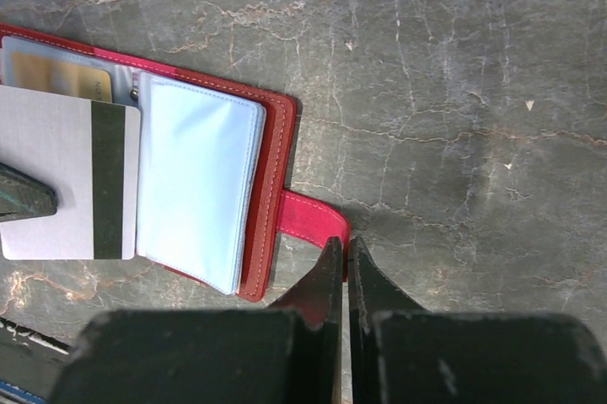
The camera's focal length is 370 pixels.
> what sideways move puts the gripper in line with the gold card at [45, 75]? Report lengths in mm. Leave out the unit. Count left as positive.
142
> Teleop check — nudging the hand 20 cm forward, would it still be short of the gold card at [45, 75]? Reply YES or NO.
NO
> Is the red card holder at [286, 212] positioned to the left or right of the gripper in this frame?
left
